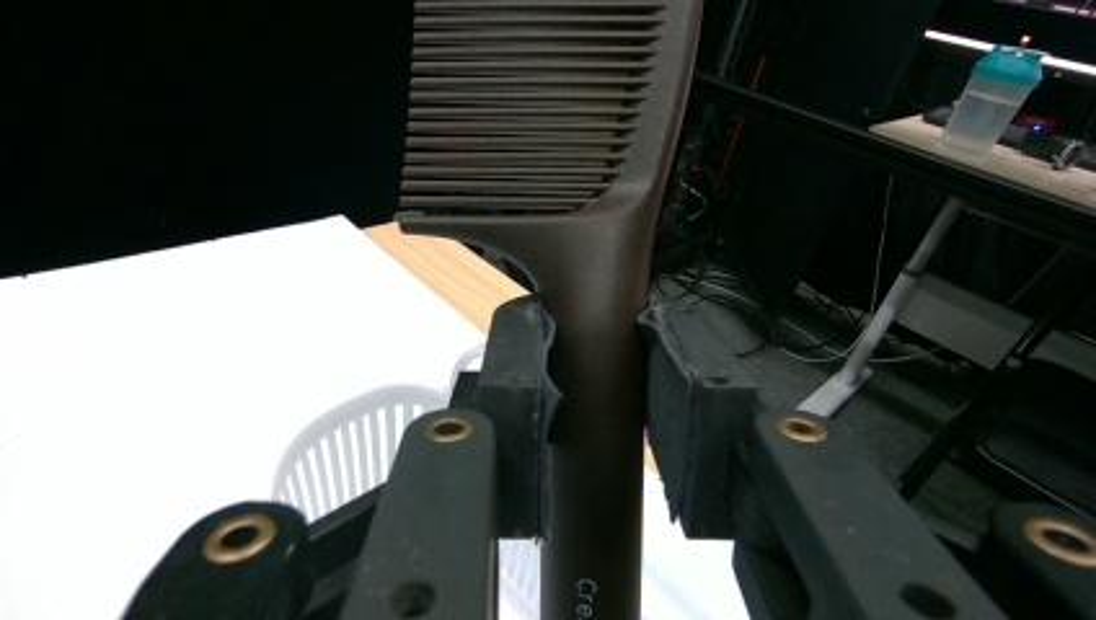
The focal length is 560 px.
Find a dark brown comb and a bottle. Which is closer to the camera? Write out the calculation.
Dark brown comb: at (569, 169), depth ≈ 8.6 cm
Bottle: at (991, 96), depth ≈ 89.4 cm
Compare the depths: 8.6 < 89.4
Closer to the camera: dark brown comb
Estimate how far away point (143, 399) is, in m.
0.334
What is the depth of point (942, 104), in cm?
144.9
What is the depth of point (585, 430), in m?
0.089
